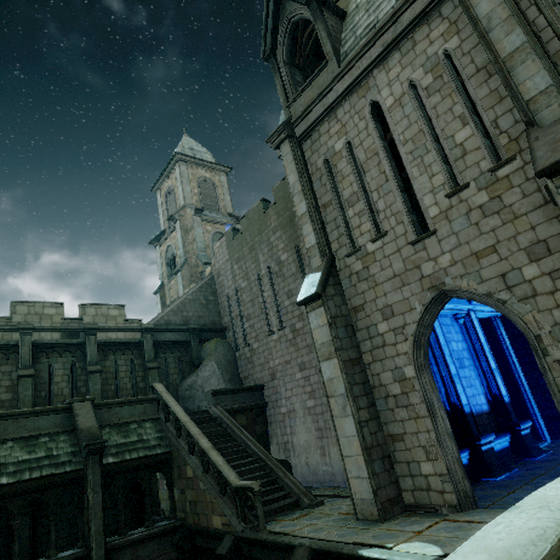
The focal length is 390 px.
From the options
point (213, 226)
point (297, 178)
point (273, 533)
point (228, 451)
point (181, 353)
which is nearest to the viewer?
point (273, 533)

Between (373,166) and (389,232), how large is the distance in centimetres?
211

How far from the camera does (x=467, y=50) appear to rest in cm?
1014

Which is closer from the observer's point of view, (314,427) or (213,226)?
(314,427)

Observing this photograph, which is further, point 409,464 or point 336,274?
point 336,274

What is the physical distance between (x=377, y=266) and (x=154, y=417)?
10798 millimetres

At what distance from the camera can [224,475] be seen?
11622 millimetres

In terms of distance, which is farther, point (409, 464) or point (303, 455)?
point (303, 455)

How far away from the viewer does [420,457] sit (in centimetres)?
1011

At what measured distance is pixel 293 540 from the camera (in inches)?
369

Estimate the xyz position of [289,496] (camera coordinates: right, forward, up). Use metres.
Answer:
(0.27, 13.01, -7.37)

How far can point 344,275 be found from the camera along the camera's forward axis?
12.4 m

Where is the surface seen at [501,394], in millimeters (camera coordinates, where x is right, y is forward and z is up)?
(8190, 15267, -4323)

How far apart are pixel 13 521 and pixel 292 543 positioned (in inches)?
335

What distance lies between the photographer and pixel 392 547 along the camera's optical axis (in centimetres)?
776

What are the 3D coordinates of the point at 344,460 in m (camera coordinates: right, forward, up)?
(1.71, 10.53, -4.88)

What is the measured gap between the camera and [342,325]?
11.7 meters

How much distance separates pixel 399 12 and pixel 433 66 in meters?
2.04

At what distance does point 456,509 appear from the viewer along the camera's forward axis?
368 inches

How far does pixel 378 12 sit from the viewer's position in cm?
1253

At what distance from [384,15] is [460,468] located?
12596 millimetres

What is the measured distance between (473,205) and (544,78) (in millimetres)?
2683

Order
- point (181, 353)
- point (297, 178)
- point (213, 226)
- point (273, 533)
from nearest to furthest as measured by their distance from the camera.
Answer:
1. point (273, 533)
2. point (297, 178)
3. point (181, 353)
4. point (213, 226)
